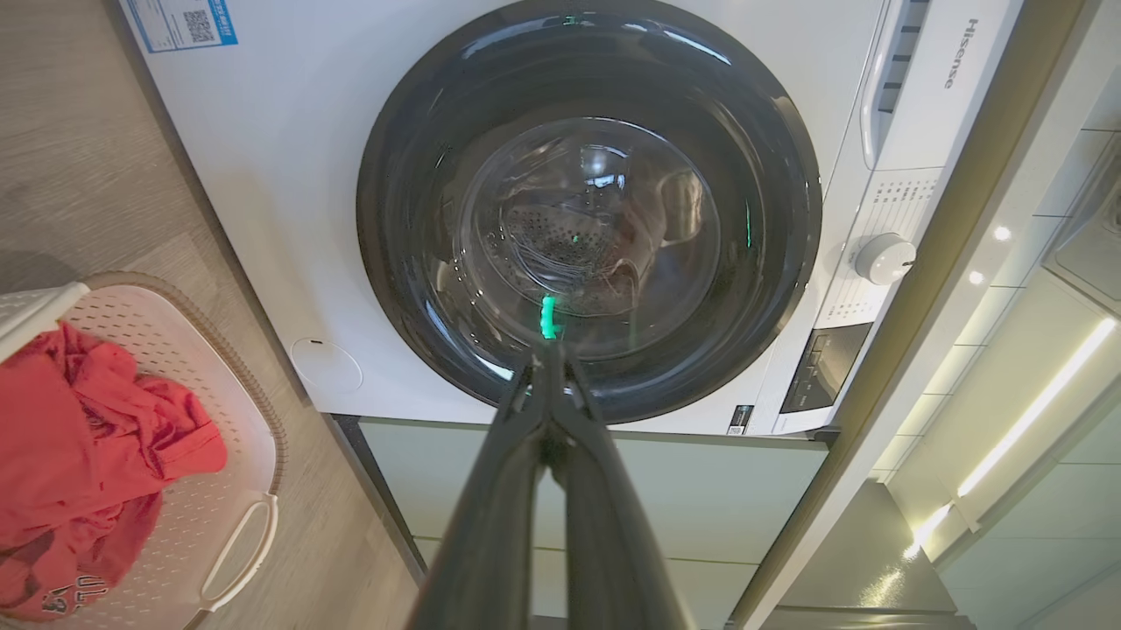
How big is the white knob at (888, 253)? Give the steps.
Physical span: about 5.0 cm
Edges: (871, 281), (900, 236)
Span in the image = sqrt((900 - 871)^2 + (281 - 236)^2) = 54 px
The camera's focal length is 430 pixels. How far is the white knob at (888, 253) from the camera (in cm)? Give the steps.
Depth = focal length * physical span / span in the image = 430 * 5.0 / 54 = 39.8 cm
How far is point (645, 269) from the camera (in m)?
0.492
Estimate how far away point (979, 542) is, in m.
1.138
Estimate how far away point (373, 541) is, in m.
0.954
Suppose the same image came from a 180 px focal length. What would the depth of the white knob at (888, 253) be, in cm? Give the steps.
Depth = focal length * physical span / span in the image = 180 * 5.0 / 54 = 16.7 cm
